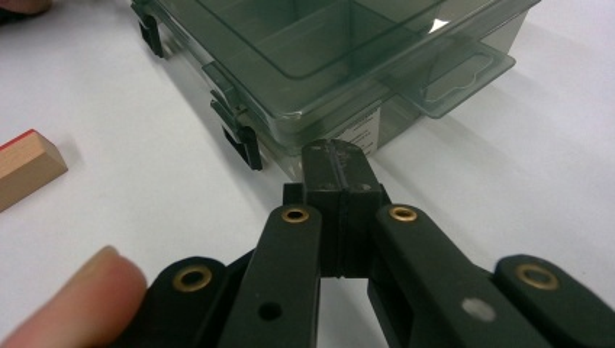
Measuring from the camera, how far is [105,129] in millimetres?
171

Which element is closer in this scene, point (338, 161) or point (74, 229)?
point (338, 161)

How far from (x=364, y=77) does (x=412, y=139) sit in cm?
5.3

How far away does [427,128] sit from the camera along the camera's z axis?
0.472ft

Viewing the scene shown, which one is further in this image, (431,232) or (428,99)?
(428,99)

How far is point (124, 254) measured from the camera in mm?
127

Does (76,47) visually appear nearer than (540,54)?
No

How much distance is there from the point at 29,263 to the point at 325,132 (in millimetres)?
135

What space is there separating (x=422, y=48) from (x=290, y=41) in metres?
0.05

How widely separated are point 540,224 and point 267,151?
0.11m

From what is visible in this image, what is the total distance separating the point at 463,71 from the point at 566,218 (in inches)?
2.54

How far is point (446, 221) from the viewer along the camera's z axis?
0.387 feet

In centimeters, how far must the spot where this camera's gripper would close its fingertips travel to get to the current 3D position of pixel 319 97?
3.4

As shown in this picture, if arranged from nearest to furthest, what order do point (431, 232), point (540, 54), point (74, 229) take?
1. point (431, 232)
2. point (74, 229)
3. point (540, 54)

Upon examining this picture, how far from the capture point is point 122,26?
0.765ft

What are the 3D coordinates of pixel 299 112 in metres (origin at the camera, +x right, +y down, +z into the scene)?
(-0.002, -0.018, 0.094)

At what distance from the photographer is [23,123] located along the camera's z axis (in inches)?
7.23

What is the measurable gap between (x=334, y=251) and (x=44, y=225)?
5.47 inches

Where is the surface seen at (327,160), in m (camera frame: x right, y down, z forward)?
(0.006, -0.004, 0.088)

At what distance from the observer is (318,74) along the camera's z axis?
10.4 cm

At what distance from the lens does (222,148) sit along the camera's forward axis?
0.15 metres

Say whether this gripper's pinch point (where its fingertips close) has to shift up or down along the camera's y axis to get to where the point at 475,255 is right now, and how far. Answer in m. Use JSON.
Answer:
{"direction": "down", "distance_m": 0.022}

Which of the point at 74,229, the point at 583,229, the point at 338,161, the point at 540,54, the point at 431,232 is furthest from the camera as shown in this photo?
the point at 540,54

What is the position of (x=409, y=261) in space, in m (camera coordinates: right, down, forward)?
(0.019, 0.016, 0.058)

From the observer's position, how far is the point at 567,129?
13.3 centimetres

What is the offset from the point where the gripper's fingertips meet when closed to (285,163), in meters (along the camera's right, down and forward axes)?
(-0.018, -0.011, 0.014)

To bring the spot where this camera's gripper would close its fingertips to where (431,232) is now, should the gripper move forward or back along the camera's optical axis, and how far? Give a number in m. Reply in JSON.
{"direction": "back", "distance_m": 0.046}
